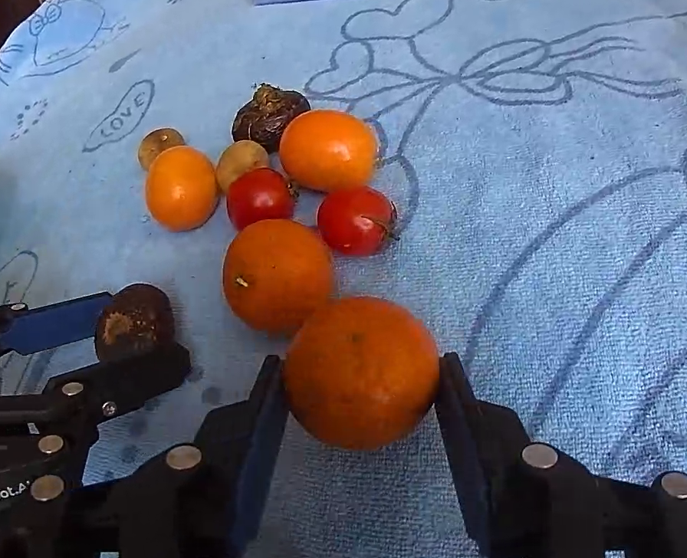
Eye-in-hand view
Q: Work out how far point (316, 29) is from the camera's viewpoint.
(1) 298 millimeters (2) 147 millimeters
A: (1) 298 millimeters
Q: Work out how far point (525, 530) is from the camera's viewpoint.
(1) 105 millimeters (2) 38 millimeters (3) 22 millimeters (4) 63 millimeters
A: (4) 63 millimeters
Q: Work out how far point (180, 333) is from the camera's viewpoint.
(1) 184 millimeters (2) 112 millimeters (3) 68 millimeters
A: (1) 184 millimeters
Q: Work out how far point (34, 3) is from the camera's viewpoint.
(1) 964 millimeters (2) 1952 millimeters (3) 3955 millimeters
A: (3) 3955 millimeters
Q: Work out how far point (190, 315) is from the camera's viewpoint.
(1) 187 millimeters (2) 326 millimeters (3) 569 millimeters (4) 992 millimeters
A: (1) 187 millimeters
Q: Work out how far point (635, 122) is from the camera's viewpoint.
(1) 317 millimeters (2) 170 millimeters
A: (2) 170 millimeters
